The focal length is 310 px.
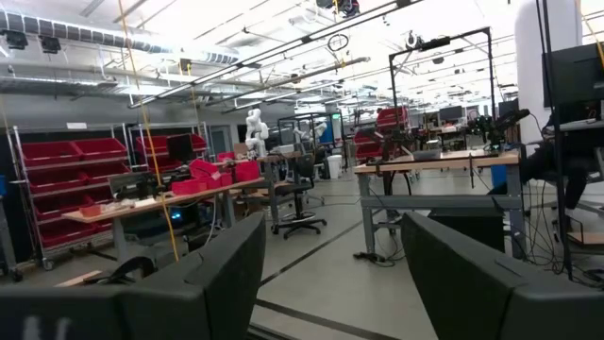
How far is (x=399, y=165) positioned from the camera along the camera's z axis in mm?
2401

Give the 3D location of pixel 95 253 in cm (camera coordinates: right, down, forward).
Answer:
(-250.7, 98.6, 365.2)

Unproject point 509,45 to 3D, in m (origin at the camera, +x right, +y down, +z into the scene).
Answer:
(2.801, -1.714, 4.110)

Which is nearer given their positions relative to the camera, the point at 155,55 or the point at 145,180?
the point at 145,180

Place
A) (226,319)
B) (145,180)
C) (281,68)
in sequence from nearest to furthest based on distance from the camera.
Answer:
(226,319) < (145,180) < (281,68)

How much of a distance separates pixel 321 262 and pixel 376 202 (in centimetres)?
71.7

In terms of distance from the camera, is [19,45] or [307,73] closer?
[19,45]

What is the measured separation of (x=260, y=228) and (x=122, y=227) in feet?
9.854

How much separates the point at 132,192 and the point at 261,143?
4.678 feet

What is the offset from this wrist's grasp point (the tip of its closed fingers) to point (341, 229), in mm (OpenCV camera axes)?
(434, 652, 3479)

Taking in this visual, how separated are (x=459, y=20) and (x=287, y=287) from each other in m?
4.373

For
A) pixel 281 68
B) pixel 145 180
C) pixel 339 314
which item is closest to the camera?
pixel 339 314

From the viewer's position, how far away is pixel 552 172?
82.39 inches

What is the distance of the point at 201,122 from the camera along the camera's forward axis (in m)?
5.149

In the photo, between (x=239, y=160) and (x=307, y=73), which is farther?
(x=307, y=73)

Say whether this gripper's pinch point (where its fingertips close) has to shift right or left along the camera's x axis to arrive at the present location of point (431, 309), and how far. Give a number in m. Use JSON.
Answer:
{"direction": "right", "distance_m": 0.026}

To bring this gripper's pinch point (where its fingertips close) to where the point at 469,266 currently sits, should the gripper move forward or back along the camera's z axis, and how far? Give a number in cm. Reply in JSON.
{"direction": "back", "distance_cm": 4.0}

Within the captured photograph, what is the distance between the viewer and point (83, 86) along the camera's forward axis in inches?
164.77

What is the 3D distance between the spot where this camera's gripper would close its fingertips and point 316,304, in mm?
2126

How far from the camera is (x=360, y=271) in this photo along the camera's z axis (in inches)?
96.27

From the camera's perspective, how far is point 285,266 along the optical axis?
2724 millimetres

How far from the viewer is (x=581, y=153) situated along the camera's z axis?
2003 mm

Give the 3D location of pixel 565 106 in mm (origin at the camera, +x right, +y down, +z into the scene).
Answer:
(1761, -440, 2026)

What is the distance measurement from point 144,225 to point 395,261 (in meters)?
2.378

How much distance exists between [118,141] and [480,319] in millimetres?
4712

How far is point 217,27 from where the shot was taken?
419.4 cm

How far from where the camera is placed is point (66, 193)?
3483 mm
